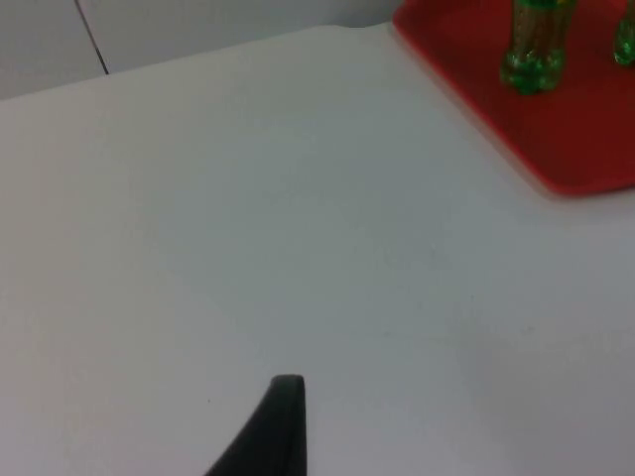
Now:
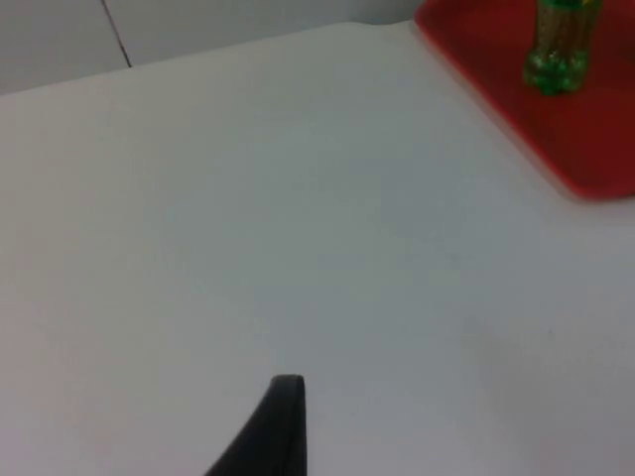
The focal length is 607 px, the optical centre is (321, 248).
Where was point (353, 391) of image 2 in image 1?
[338, 394]
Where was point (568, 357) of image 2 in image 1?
[549, 354]
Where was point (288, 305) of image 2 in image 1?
[271, 310]
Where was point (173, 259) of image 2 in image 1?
[155, 266]
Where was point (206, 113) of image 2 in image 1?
[186, 119]
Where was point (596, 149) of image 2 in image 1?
[574, 147]
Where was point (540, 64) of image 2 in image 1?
[516, 64]
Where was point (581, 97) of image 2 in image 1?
[558, 96]
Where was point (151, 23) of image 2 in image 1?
[128, 29]
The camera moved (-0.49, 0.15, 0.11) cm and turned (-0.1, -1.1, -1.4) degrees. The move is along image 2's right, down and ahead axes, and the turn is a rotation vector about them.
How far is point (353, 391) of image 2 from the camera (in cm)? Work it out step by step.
In image 1: (338, 394)
Lens distortion: small
With the camera's turn undone = (338, 394) rotated by (0.1, 1.1, 1.4) degrees = (346, 393)
Parallax in x = 346 - 353 = -7 px, too small to triangulate
Estimated depth ≈ 43.2 cm
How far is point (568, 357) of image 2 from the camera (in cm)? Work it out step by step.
In image 1: (549, 354)
Lens distortion: small
With the camera's turn undone = (549, 354) rotated by (0.1, 1.1, 1.4) degrees = (560, 359)
Parallax in x = 560 - 568 = -8 px, too small to triangulate
Estimated depth ≈ 43.4 cm
